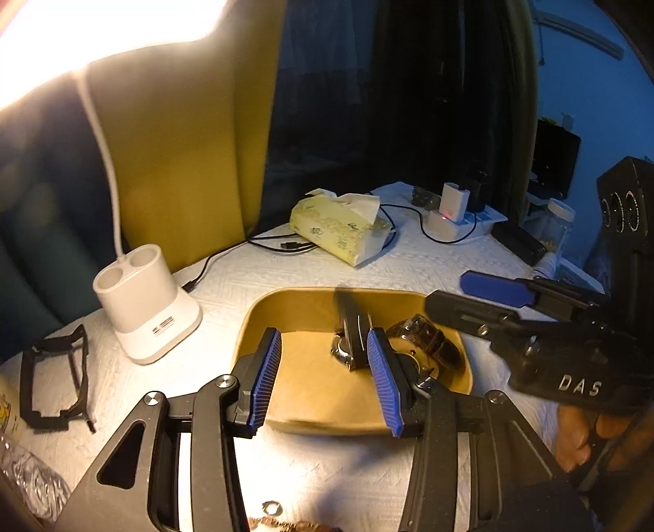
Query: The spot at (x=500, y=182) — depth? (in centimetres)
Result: 74.3
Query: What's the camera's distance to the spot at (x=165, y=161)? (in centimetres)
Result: 22.3
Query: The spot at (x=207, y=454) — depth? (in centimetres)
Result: 4.5
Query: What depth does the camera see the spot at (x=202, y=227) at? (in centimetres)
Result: 30.8
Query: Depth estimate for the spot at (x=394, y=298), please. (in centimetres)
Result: 21.3
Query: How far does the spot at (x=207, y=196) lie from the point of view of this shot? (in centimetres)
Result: 28.7
